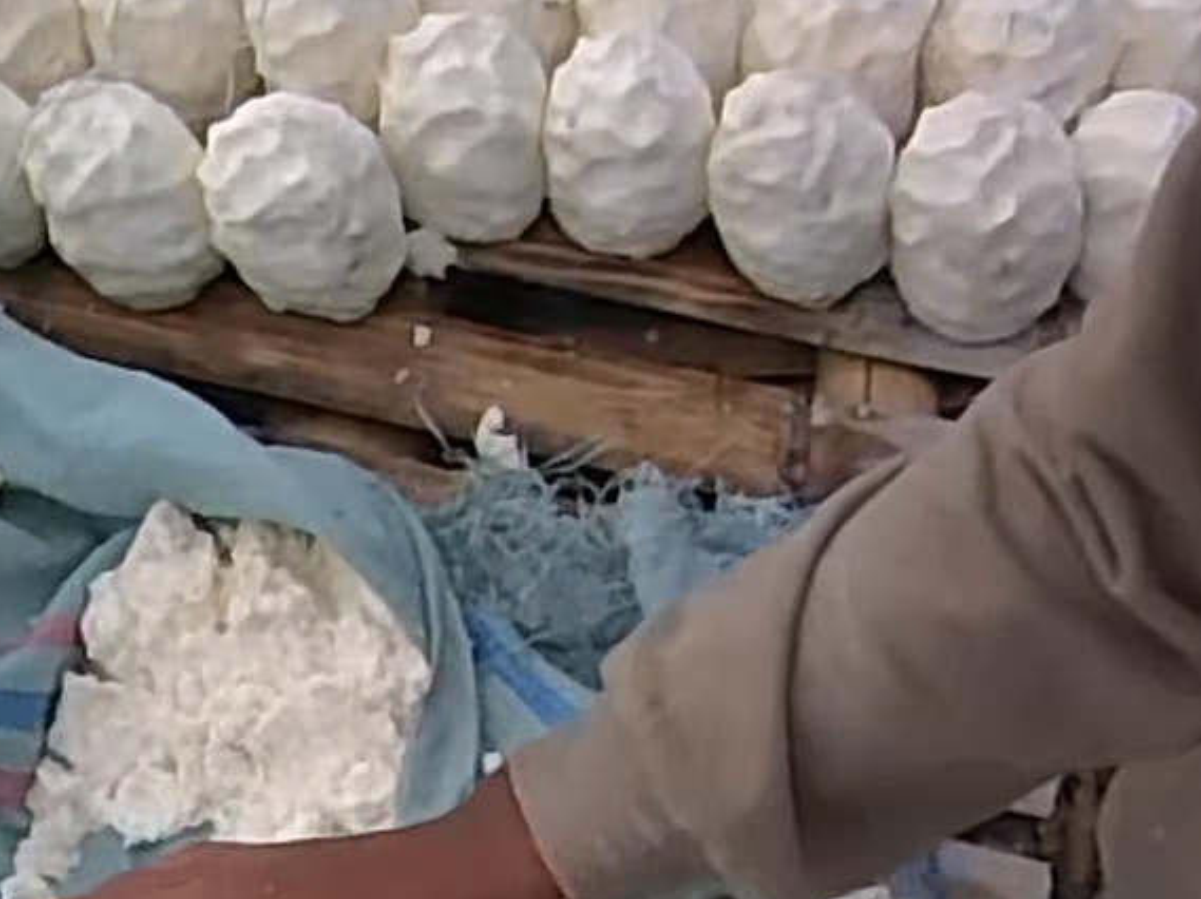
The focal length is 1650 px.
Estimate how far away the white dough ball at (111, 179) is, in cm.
81.7
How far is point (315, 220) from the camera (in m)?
0.770
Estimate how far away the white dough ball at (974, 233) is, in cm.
79.5
